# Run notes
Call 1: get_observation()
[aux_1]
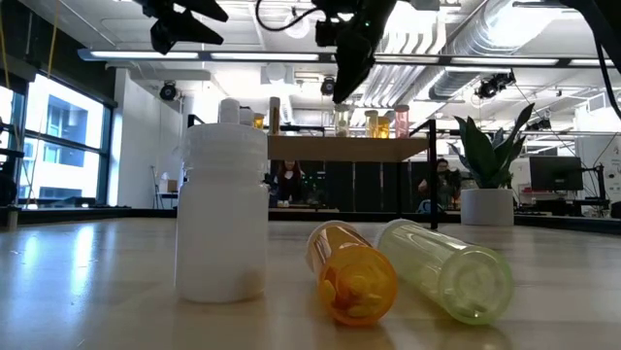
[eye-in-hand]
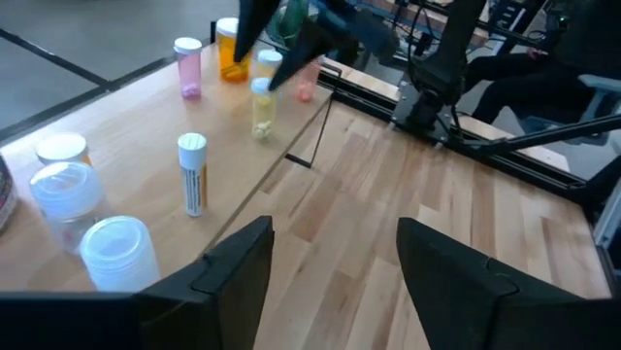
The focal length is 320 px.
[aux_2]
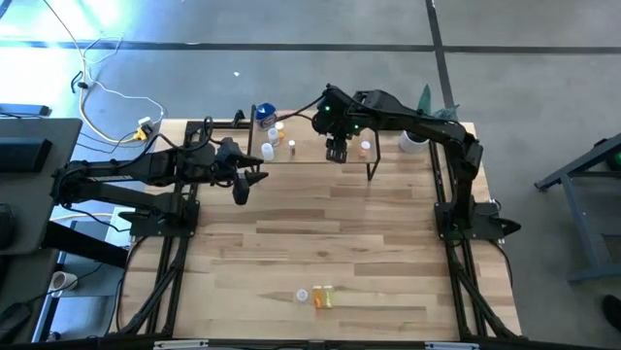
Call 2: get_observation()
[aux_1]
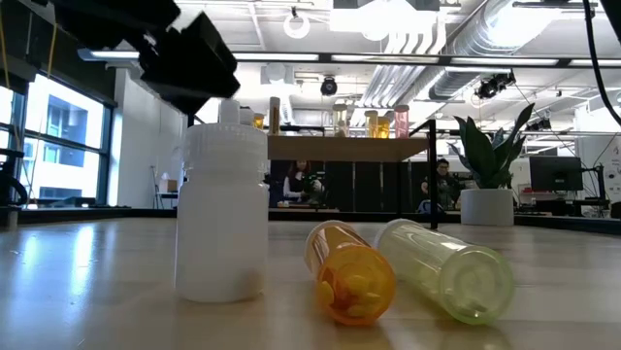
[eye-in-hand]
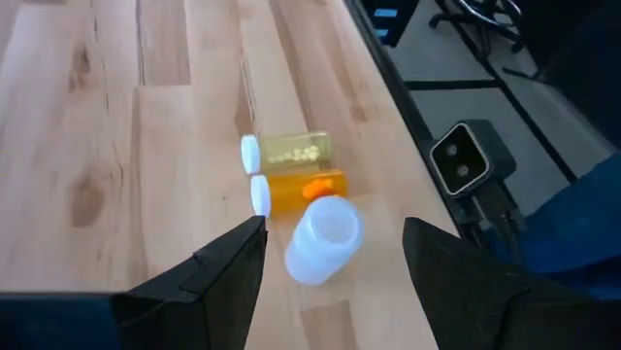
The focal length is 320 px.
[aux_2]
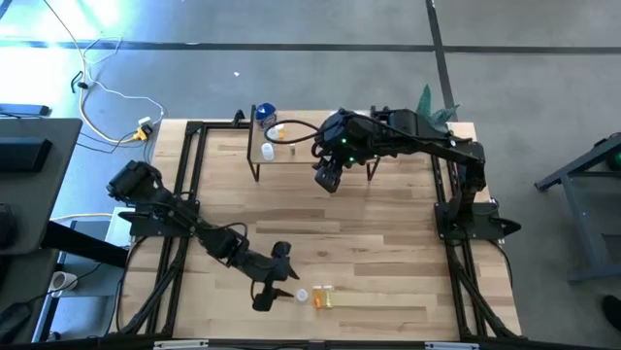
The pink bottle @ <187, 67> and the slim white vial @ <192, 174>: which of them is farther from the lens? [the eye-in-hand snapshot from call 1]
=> The farther one is the pink bottle.
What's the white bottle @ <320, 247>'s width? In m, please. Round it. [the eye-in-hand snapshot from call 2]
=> 0.03 m
